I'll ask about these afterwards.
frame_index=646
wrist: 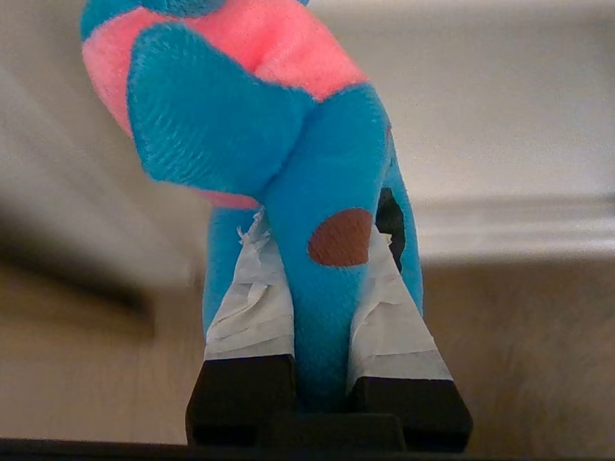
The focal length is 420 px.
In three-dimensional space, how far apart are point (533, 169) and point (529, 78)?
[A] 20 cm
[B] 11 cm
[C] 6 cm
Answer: A
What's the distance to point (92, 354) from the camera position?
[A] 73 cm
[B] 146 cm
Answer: A
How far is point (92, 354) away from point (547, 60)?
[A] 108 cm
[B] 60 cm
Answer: A
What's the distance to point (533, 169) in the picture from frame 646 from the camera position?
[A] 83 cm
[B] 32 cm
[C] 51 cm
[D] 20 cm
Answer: A
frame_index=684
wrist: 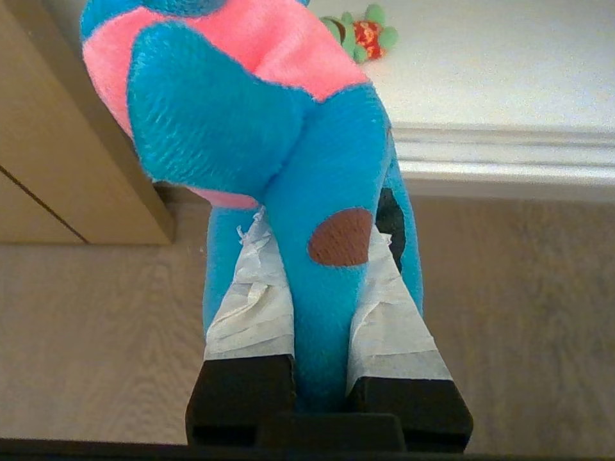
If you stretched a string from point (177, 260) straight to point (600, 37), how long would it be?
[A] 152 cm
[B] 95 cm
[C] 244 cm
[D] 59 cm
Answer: B
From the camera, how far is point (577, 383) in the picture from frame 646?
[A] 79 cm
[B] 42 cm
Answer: A
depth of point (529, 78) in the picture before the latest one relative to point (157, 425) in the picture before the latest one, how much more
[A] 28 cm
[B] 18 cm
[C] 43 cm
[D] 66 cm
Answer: B
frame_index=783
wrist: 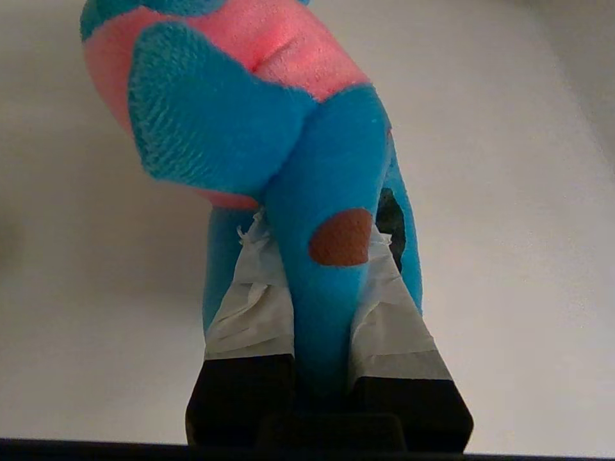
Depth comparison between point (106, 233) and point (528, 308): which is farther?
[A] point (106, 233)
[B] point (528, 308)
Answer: B
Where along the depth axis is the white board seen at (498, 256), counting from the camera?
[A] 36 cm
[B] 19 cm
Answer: A
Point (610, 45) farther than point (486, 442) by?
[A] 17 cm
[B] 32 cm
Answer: A
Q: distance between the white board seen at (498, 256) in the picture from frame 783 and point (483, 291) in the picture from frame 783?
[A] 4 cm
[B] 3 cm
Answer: A
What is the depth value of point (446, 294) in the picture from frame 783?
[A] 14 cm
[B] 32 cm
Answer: B
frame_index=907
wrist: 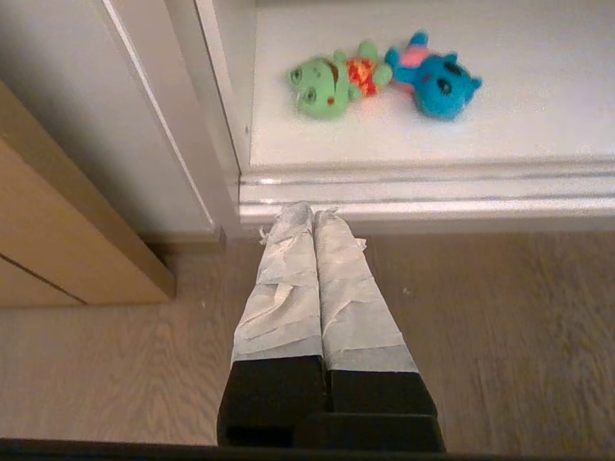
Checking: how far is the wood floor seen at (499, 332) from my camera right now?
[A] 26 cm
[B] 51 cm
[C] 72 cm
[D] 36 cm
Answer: C
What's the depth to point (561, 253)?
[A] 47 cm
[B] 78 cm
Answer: B
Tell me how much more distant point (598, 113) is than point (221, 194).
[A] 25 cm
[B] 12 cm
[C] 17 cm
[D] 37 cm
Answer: C
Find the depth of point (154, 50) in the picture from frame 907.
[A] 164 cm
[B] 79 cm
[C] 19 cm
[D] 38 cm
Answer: D
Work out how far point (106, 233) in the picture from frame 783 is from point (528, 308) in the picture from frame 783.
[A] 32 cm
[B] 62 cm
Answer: A
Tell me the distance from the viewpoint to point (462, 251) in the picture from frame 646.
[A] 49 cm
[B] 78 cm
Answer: B
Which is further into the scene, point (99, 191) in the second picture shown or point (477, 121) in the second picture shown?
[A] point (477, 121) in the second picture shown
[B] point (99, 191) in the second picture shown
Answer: A
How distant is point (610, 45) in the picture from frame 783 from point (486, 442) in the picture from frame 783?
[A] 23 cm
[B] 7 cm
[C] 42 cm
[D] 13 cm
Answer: C
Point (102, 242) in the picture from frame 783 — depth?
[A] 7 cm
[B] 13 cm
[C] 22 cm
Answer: C
